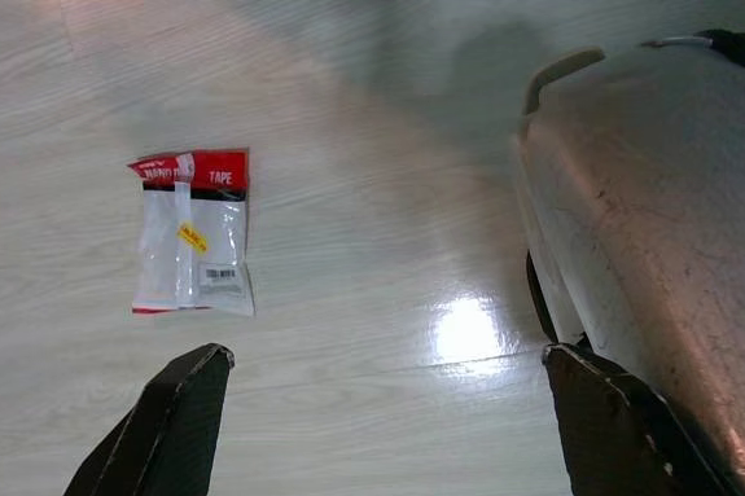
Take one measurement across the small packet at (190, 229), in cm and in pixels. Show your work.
Actual size ≈ 15.5 cm
Edge pixels: (188, 152), (193, 307)
Size in pixels = √((193 − 188)² + (307 − 152)²) = 155 px
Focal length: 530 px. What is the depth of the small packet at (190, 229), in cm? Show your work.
Depth = focal length × actual size ÷ size in pixels = 530 × 15.5 ÷ 155 = 53.0 cm
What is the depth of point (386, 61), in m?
0.46
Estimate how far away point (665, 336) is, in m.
0.10
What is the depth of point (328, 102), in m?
0.48
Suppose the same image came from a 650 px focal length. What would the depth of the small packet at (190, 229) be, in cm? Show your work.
Depth = focal length × actual size ÷ size in pixels = 650 × 15.5 ÷ 155 = 65.0 cm
